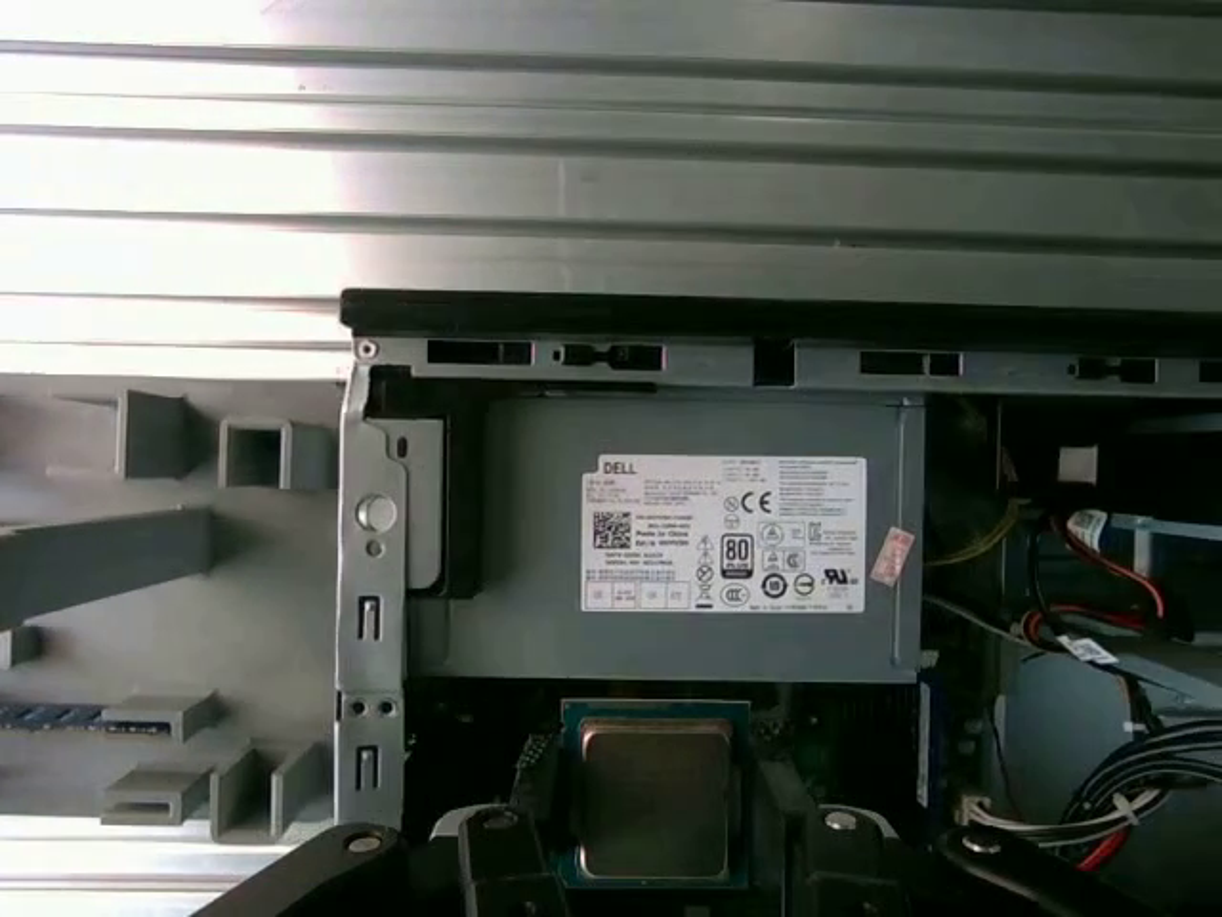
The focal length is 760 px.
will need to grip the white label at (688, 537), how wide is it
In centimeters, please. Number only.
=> 4.3
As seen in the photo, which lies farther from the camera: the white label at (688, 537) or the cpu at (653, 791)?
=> white label
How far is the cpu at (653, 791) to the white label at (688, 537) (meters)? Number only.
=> 0.075
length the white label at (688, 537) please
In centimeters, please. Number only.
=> 7.7
